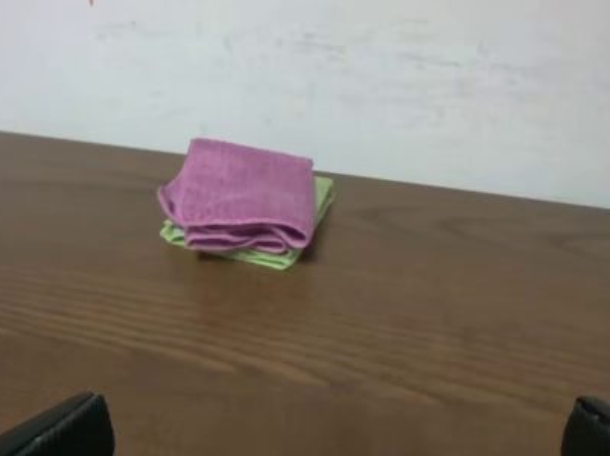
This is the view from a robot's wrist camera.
> Camera view: the green cloth located at (172, 233) left or right of the gripper?
[1] right [2] left
[2] left
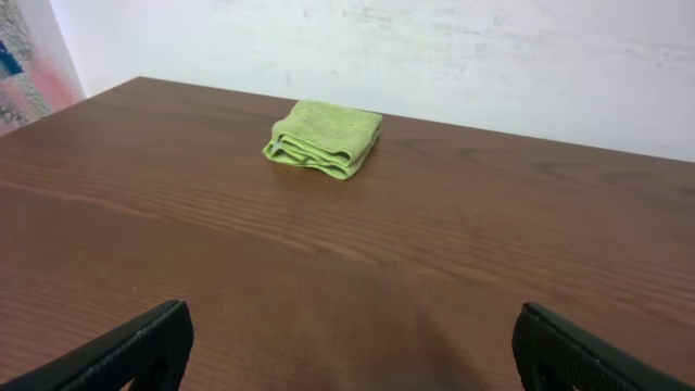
> Camera view: the green cloth located at (327, 134) left or right of the gripper?
[1] right [2] left
[2] left
